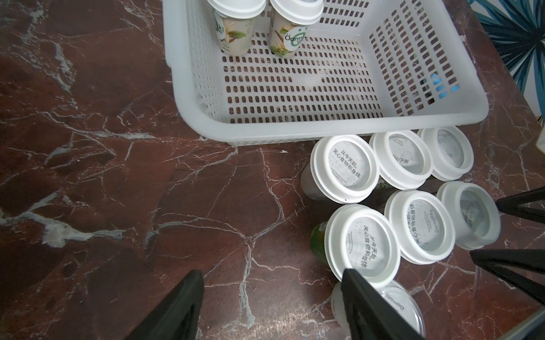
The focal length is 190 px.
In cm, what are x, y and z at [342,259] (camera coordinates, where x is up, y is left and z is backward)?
(-7.3, -6.0, -16.4)

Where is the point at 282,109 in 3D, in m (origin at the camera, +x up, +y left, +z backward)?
(0.081, -0.015, -0.276)

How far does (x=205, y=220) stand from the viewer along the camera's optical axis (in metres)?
0.22

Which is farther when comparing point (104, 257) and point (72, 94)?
point (72, 94)

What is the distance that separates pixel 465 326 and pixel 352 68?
1.292 feet

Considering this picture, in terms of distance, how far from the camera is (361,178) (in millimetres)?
201

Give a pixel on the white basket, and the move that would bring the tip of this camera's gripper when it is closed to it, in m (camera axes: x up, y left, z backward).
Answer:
(295, 131), offset (0.079, -0.019, -0.060)

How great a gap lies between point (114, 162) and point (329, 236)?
0.24 m

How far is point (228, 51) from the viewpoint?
27.3cm

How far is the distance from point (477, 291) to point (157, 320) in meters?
0.42

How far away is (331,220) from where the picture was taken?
0.18 meters

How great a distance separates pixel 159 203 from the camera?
0.21 m

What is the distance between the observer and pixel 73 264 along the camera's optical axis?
0.18 m

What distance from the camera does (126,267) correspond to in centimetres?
18.9

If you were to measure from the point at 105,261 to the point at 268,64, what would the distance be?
0.30m

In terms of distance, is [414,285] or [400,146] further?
[414,285]

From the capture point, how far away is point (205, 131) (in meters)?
0.14

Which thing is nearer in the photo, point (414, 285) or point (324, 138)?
point (324, 138)
